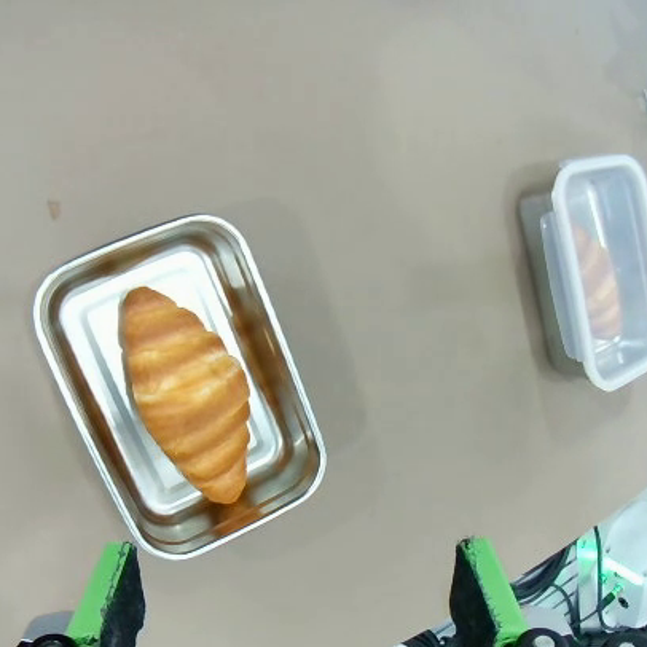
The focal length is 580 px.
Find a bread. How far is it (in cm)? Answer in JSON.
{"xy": [192, 394], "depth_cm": 32.9}
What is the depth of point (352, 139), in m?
0.388
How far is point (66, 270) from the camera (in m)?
0.301
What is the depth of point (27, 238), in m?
0.327
